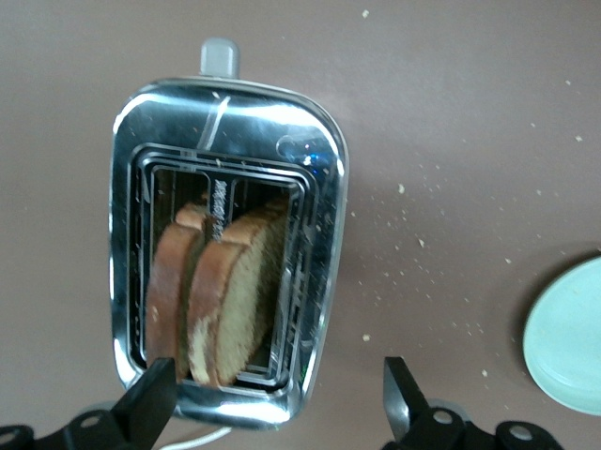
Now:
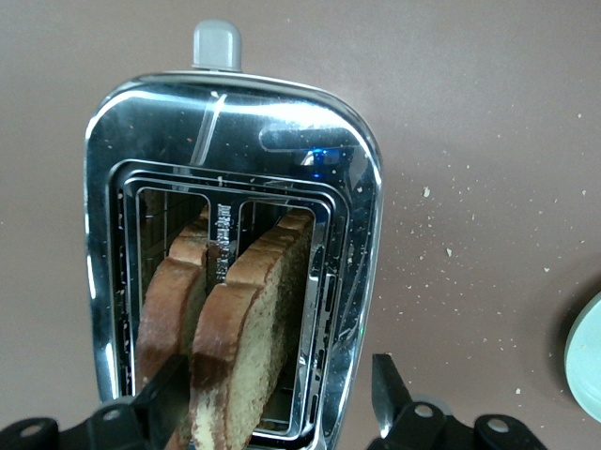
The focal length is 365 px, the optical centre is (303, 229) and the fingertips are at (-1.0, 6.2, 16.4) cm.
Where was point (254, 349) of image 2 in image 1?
[241, 297]
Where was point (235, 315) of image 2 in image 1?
[225, 262]
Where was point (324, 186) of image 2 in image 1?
[299, 168]
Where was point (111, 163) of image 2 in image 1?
[133, 146]
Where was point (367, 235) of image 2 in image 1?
[333, 209]
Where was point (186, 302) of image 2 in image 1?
[188, 253]
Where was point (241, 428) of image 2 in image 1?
[228, 362]
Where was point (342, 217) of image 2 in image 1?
[312, 193]
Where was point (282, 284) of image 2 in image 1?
[266, 251]
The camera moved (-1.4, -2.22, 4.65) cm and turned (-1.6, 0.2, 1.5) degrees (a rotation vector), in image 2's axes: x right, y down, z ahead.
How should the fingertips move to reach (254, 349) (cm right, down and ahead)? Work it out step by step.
Match in image 1: (241, 297)
Lens distortion: small
Corrected for the turn = (241, 297) rotated by (1.6, -0.2, -1.5) degrees = (242, 288)
Shift in y = 288 - 349 = -61 px
Pixels from centre = 288 - 229 = 59 px
Depth = (focal length × move down - pixels from centre × move ahead) / shift = (365 × (-2.22) - 59 × 4.65) / (-61) = (-810.3 - 274.35) / (-61) = -1084.65 / (-61) = 17.8 cm
Right of the camera = (x - centre x) × depth / focal length = (254 - 303) × 17.8 / 365 = -2.4 cm
Down from the camera = (y - centre y) × depth / focal length = (349 - 229) × 17.8 / 365 = 5.9 cm
From the fingertips = (right, down, depth) - fingertips = (-2.4, 5.9, 17.8) - (-1.0, 6.2, 16.4) = (-1.4, -0.3, 1.4) cm
If I closed now, would that point be between the fingertips? maybe
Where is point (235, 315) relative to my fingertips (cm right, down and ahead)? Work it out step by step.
Match in image 1: (225, 262)
Lens distortion: small
Corrected for the turn = (225, 262) rotated by (1.6, -0.2, -1.5) degrees = (225, 254)
Shift in y = 254 - 315 = -61 px
Pixels from centre = 254 - 229 = 25 px
Depth = (focal length × move down - pixels from centre × move ahead) / shift = (365 × (-2.22) - 25 × 4.65) / (-61) = (-810.3 - 116.25) / (-61) = -926.55 / (-61) = 15.2 cm
Right of the camera = (x - centre x) × depth / focal length = (235 - 303) × 15.2 / 365 = -2.8 cm
Down from the camera = (y - centre y) × depth / focal length = (315 - 229) × 15.2 / 365 = 3.6 cm
From the fingertips = (right, down, depth) - fingertips = (-2.8, 3.6, 15.2) - (-1.0, 6.2, 16.4) = (-1.8, -2.6, -1.2) cm
If I closed now, would that point be between the fingertips? no
